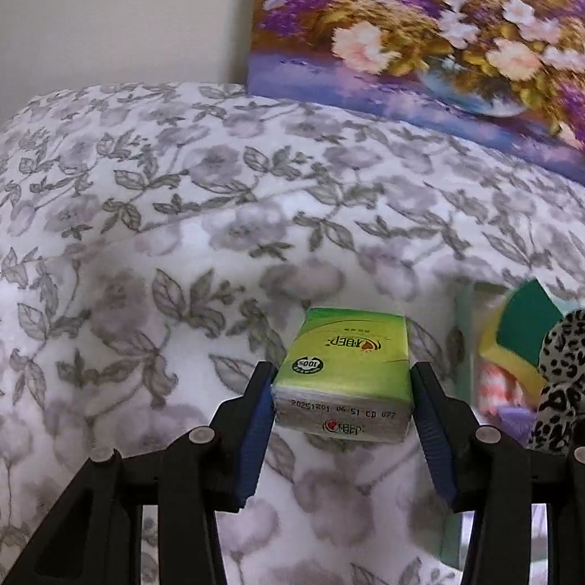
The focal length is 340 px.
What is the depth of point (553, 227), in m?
0.380
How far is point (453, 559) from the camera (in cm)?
16.0
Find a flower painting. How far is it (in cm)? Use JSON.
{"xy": [486, 20], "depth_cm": 31.0}
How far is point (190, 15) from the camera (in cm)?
36.5
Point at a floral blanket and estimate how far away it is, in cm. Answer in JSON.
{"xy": [104, 278], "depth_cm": 24.9}
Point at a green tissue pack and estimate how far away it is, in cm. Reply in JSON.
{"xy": [343, 379], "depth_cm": 10.5}
